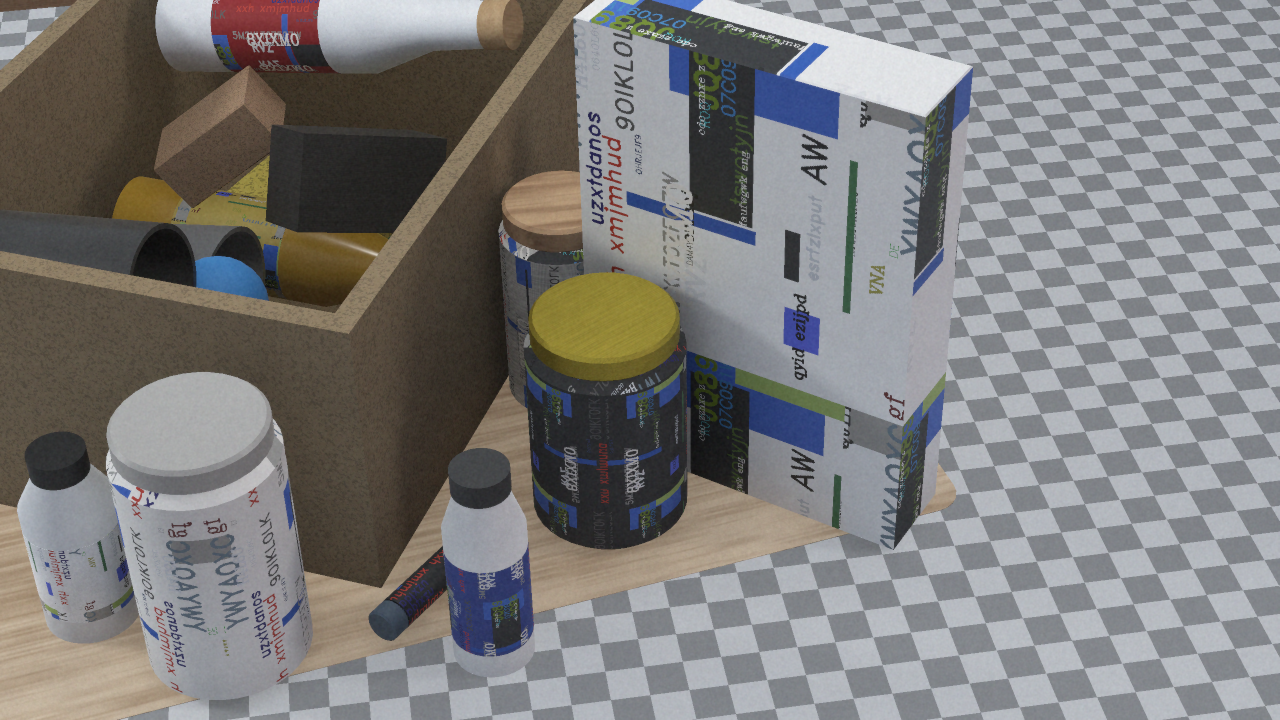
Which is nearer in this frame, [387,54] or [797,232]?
[797,232]

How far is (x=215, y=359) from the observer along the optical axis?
1.069 metres

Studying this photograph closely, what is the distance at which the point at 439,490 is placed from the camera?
1.194 metres

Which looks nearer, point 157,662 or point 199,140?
point 157,662

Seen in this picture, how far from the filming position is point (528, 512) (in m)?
1.179

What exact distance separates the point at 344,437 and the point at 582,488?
5.18 inches

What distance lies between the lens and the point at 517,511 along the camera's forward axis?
103.6cm

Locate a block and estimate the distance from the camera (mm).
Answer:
(348, 177), 1253 mm

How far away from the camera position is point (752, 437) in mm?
1159

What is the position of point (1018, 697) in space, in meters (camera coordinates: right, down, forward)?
(0.189, 0.169, 1.064)

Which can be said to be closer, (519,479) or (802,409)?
(802,409)

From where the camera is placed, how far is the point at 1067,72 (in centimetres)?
154.7

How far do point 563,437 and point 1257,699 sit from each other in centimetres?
37.3

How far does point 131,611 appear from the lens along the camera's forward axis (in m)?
1.112

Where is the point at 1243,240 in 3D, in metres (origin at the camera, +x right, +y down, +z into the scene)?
(0.390, -0.077, 1.375)

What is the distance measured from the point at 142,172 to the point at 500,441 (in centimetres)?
33.9

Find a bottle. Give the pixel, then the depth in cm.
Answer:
(487, 566), 103.4 cm

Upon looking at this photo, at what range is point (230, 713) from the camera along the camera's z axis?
106.5cm

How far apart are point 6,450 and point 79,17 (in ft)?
0.933
